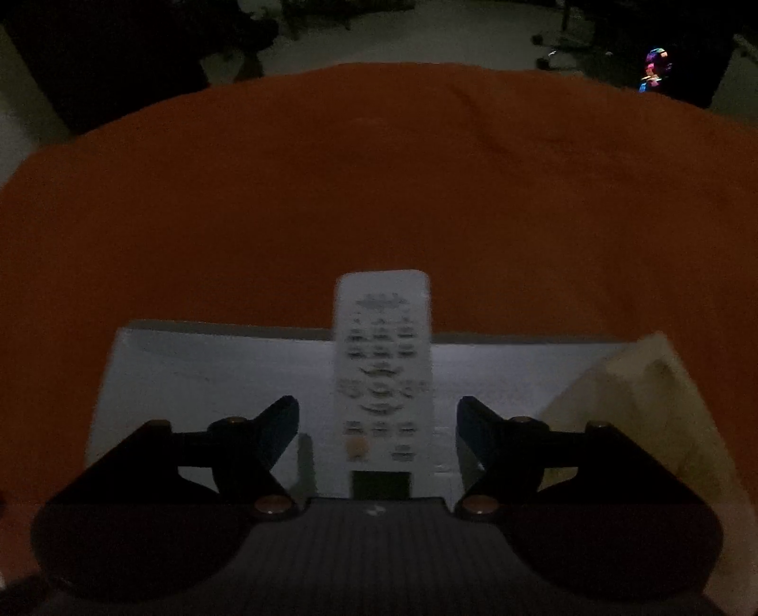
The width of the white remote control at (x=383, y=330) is 4 cm.
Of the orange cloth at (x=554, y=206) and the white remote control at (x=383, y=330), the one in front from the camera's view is the white remote control.
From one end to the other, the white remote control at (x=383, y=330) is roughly 9 cm.
